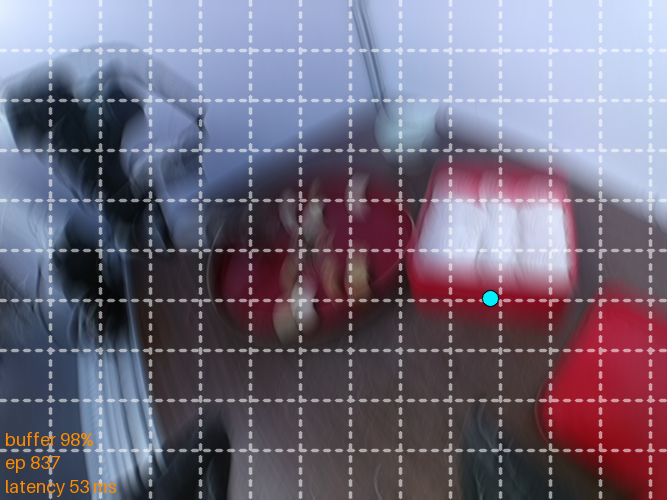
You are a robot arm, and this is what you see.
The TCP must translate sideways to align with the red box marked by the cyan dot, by 153 mm right.
